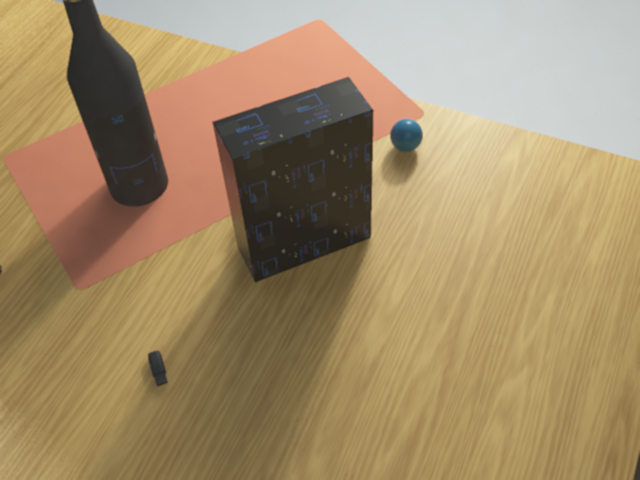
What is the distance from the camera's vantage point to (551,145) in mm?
1012

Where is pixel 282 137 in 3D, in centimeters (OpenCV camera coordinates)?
(-3.6, -9.9, 74.7)

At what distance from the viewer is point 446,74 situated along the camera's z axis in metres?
2.465

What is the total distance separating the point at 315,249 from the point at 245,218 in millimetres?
122

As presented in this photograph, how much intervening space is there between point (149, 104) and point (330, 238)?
371 mm

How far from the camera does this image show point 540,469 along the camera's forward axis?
0.747m

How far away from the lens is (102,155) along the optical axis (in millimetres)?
909

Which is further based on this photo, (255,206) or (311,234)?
(311,234)

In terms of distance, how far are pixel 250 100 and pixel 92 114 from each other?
28.5 centimetres

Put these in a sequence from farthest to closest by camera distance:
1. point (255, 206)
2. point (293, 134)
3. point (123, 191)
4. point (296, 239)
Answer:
point (123, 191)
point (296, 239)
point (255, 206)
point (293, 134)

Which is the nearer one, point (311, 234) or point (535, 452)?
point (535, 452)

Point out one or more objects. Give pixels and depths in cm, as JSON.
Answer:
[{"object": "box", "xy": [299, 176], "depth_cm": 79.2}]

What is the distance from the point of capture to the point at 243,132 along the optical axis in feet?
2.473

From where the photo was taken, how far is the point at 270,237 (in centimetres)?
84.5

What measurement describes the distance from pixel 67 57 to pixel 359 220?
0.562 meters

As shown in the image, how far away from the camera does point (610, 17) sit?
2610 millimetres

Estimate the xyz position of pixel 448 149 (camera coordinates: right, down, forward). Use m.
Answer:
(0.168, -0.118, 1.014)

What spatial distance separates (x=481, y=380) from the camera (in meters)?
0.808
